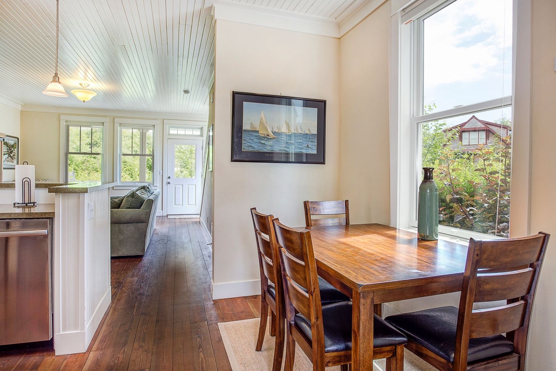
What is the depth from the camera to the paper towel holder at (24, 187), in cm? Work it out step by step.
Edge pixels: (24, 161), (24, 206)
Physical span parallel to the image plane ≈ 31.8 cm
Span in the image = 206 - 161 = 45 px
Focal length ≈ 310 px
Distance = focal length · physical span / span in the image = 310 · 31.8 / 45 = 219.1 cm
